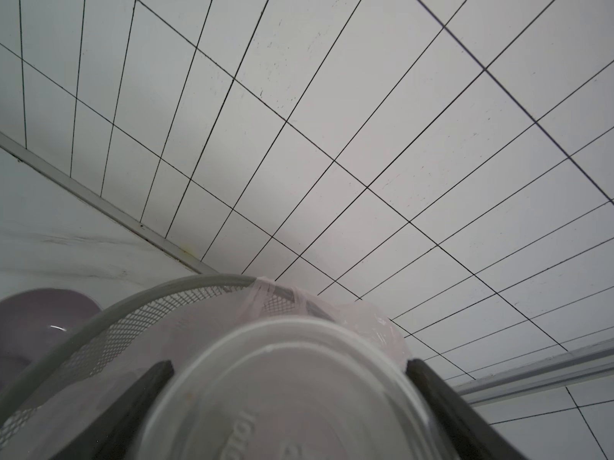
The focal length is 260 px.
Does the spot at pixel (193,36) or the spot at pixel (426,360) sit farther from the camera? the spot at pixel (426,360)
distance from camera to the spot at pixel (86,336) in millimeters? 108 mm
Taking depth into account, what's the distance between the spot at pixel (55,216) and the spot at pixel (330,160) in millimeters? 420 mm
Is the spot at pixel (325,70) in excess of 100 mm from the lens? yes
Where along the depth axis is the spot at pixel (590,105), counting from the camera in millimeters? 277 mm
